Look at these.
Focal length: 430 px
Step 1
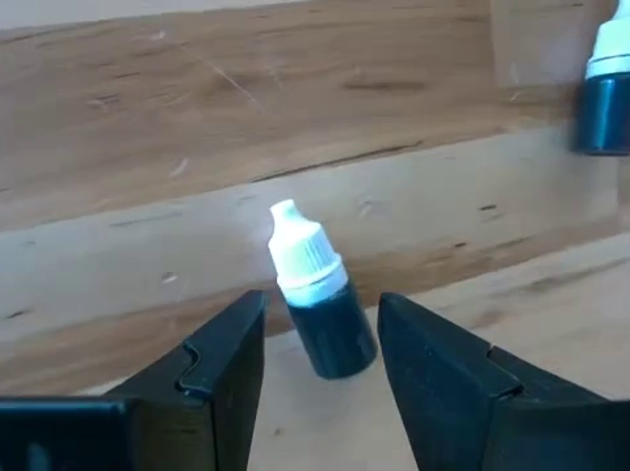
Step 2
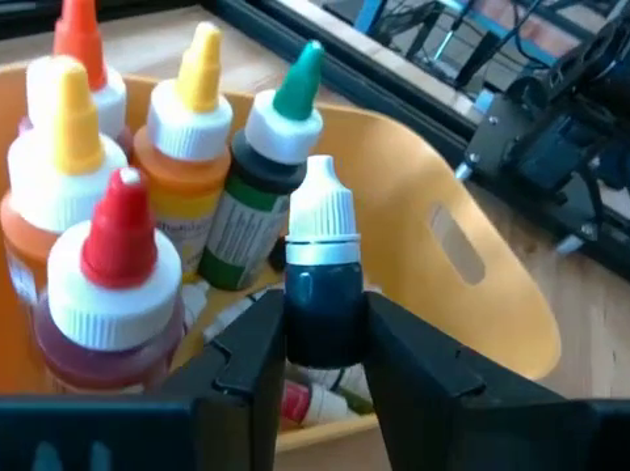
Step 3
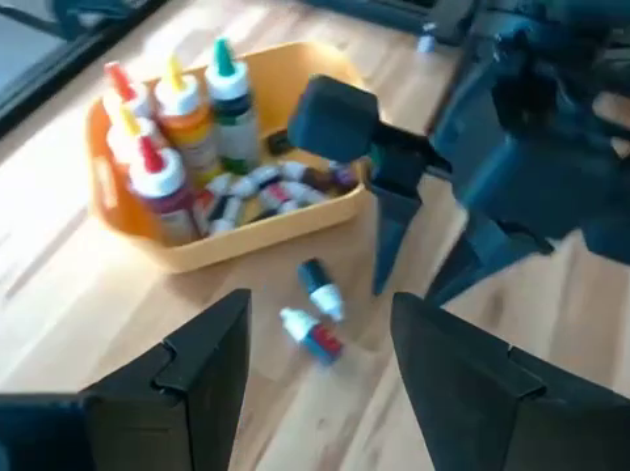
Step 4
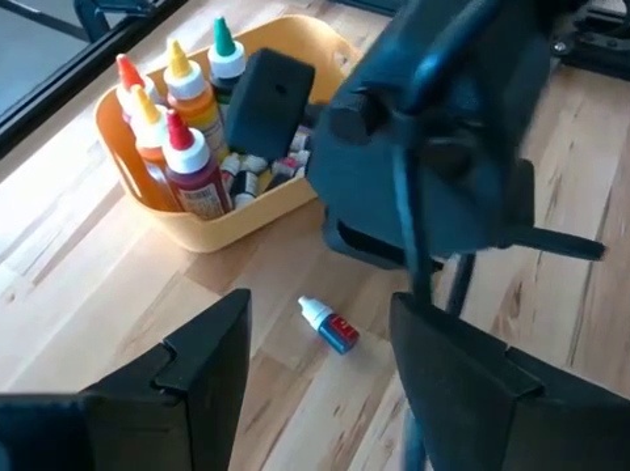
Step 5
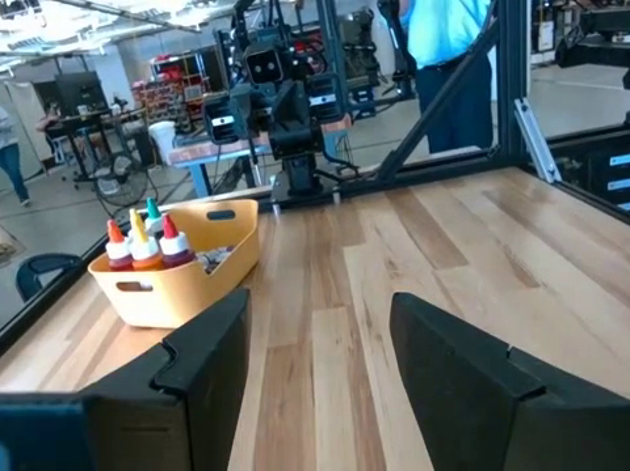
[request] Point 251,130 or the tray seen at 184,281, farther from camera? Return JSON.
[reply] {"answer": "point 251,130"}
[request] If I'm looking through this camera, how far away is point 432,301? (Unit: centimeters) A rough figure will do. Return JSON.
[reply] {"answer_cm": 43}
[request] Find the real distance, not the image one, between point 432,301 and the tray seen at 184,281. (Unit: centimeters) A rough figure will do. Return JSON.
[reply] {"answer_cm": 25}
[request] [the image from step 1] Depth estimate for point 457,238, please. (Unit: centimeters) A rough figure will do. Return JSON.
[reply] {"answer_cm": 14}
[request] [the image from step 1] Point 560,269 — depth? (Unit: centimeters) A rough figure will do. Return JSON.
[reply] {"answer_cm": 16}
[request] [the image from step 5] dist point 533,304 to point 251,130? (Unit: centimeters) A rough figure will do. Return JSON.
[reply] {"answer_cm": 38}
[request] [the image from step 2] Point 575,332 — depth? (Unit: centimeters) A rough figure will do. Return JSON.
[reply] {"answer_cm": 30}
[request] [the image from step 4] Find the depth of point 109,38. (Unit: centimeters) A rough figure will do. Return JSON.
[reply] {"answer_cm": 48}
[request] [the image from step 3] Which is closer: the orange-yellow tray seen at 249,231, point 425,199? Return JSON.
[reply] {"answer": "orange-yellow tray seen at 249,231"}
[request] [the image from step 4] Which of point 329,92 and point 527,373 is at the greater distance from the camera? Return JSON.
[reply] {"answer": "point 329,92"}
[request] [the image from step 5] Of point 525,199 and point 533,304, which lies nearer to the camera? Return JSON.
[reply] {"answer": "point 533,304"}
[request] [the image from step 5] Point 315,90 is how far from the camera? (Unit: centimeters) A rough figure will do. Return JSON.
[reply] {"answer_cm": 57}
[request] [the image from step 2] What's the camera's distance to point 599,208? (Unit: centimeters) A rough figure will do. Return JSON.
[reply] {"answer_cm": 38}
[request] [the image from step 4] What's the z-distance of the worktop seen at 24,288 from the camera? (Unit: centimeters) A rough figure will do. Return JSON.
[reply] {"answer_cm": 33}
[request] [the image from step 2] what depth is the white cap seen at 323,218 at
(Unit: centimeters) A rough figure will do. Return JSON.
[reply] {"answer_cm": 10}
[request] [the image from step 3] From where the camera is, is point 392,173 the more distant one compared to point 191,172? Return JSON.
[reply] {"answer": false}
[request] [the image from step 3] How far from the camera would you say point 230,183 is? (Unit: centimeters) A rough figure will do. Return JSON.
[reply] {"answer_cm": 35}
